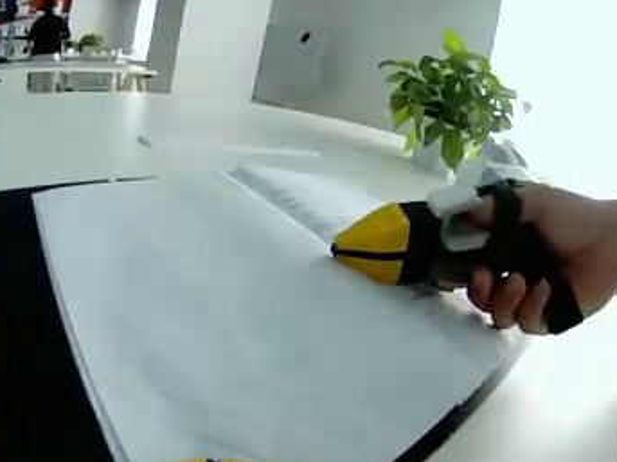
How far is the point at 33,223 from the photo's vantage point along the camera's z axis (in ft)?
0.690

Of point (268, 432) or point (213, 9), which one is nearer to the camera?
point (268, 432)

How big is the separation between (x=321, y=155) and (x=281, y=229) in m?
0.381

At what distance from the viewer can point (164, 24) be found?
253.9 centimetres

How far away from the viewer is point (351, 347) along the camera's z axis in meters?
0.185

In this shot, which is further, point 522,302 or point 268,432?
point 522,302

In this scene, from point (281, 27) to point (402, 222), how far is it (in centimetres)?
371.1

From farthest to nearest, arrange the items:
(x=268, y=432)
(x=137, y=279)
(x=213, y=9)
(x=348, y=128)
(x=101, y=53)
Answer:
1. (x=101, y=53)
2. (x=213, y=9)
3. (x=348, y=128)
4. (x=137, y=279)
5. (x=268, y=432)

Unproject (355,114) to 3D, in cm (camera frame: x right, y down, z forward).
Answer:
(42.2, -97.3, 306.3)

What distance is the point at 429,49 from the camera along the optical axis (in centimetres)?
255.8

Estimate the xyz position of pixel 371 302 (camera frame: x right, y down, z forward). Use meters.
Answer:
(0.039, 0.042, 0.226)

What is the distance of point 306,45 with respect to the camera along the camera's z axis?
319.6cm

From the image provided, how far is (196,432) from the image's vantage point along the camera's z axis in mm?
117

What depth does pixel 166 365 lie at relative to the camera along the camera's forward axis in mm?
141

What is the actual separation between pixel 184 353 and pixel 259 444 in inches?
2.13

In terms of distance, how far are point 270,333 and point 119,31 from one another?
295.34 inches

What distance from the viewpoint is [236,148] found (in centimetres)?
53.0

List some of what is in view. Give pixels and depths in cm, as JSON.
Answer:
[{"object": "potted plant", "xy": [454, 99], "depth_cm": 81.3}]
